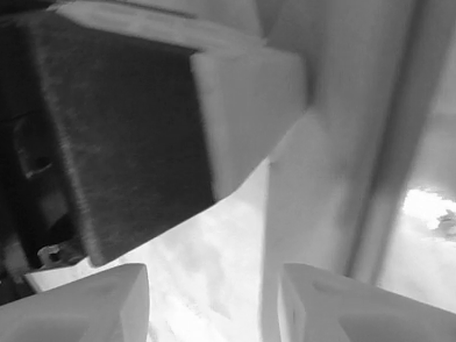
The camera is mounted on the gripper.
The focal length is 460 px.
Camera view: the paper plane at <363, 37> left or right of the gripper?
Right
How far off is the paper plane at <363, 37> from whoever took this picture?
105 millimetres
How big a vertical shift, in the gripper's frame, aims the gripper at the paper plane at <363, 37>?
Up 42 millimetres
